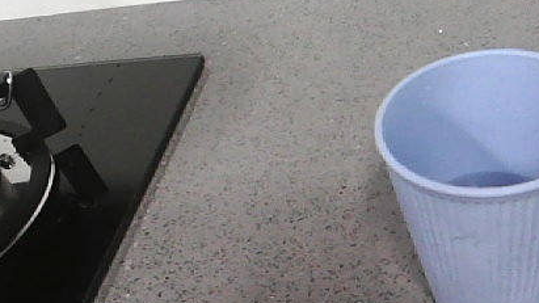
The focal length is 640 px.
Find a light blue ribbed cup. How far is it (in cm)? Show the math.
Pixel: (492, 135)
Edge pixels: (435, 301), (516, 49)
Apparent size = √((516 − 435)² + (301 − 49)²) = 265 px
Physical size ≈ 11.3 cm
Depth = focal length × physical size ÷ apparent size = 640 × 11.3 ÷ 265 = 27.3 cm
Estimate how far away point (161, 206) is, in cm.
39.8
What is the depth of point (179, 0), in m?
0.587
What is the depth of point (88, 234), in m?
0.382
